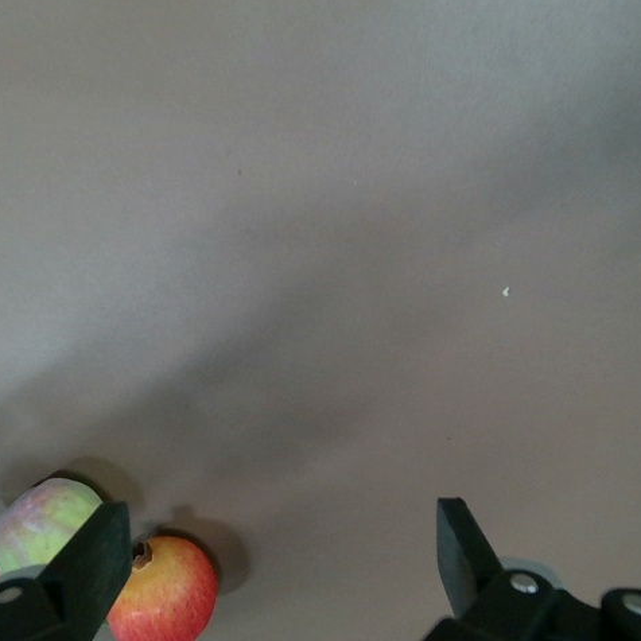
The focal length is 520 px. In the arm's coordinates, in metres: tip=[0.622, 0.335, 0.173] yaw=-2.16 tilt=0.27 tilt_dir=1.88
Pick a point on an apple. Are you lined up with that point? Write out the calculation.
Apple: at (28, 533)
Where the gripper would land: (343, 330)
Error right in the picture ≈ -0.200 m
Error up in the picture ≈ -0.130 m
Picture right, in the arm's axes = (cos(yaw), sin(yaw)) = (cos(-2.16), sin(-2.16)) = (-0.556, -0.831)
Picture up, in the arm's axes = (-sin(yaw), cos(yaw)) = (0.831, -0.556)
Move = error right × picture right + error up × picture up = -0.200 × (-0.556, -0.831) + (-0.130) × (0.831, -0.556) = (0.003, 0.238) m
Goal = tip + move = (0.622, 0.335) + (0.003, 0.238) = (0.625, 0.573) m
Length of the move = √(0.003² + 0.238²) = 0.238 m
Lined up (within 0.02 m)? 0.238 ≥ 0.02, so no
